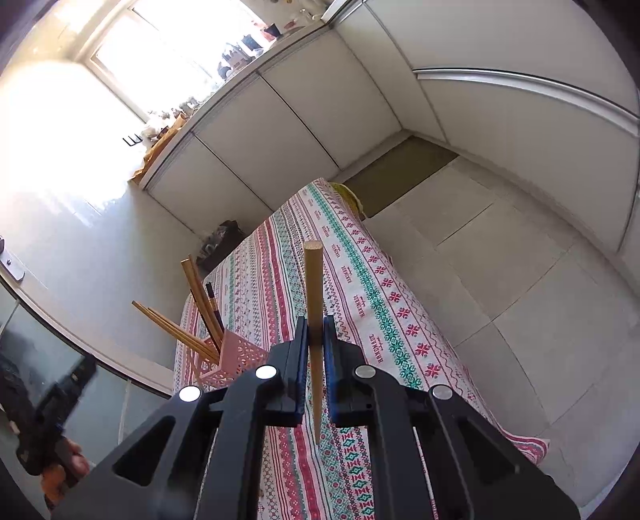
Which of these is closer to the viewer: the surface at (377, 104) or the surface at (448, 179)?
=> surface at (448, 179)
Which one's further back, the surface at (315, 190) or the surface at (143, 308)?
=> surface at (315, 190)
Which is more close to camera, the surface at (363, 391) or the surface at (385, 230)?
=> surface at (363, 391)
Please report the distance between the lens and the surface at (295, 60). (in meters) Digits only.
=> 0.787
